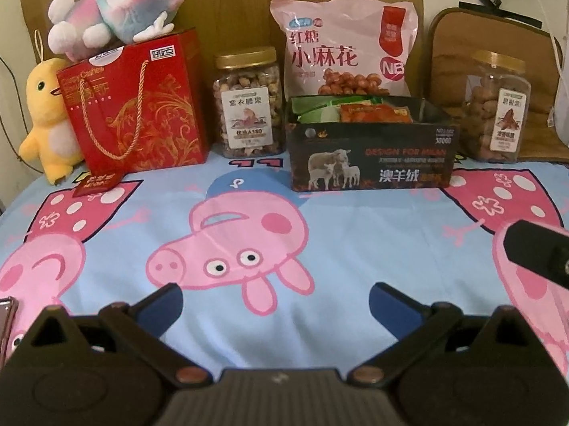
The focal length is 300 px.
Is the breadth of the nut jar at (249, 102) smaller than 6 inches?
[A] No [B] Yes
B

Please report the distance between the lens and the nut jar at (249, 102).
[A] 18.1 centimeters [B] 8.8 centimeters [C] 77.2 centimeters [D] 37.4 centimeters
D

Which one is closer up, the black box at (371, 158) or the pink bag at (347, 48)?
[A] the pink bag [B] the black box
B

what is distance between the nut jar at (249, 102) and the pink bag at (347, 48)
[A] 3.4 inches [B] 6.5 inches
B

